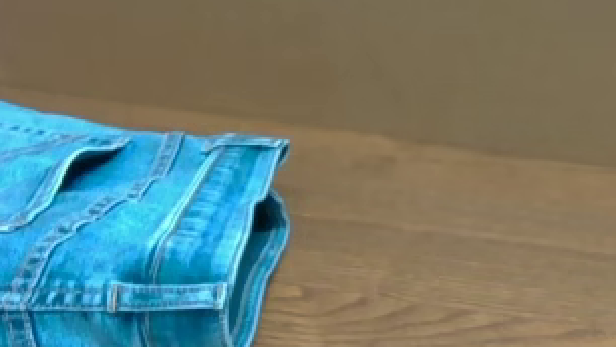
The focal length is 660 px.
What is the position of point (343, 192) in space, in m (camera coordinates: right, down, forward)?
(0.029, 0.015, 0.521)

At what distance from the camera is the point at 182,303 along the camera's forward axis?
0.980ft

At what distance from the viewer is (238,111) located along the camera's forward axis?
2.145 ft

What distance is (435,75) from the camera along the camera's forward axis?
58.8cm

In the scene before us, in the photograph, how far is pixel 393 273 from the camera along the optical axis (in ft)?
1.389

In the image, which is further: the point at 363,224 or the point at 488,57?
the point at 488,57

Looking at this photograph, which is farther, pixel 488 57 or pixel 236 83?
pixel 236 83

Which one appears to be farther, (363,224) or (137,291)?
(363,224)

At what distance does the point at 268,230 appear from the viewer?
1.434ft

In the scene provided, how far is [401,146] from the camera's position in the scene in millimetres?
607

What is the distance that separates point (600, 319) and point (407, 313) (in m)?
0.123

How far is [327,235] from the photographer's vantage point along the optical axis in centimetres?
46.4

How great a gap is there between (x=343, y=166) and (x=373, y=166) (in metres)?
0.026

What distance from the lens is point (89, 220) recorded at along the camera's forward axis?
1.138ft

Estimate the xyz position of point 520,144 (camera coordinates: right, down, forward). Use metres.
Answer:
(0.199, -0.028, 0.595)

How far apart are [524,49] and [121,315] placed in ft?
1.334

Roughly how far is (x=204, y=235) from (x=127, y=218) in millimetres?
43

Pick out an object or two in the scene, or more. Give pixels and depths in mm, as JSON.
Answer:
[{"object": "cardboard wall", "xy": [500, 7], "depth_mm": 546}]
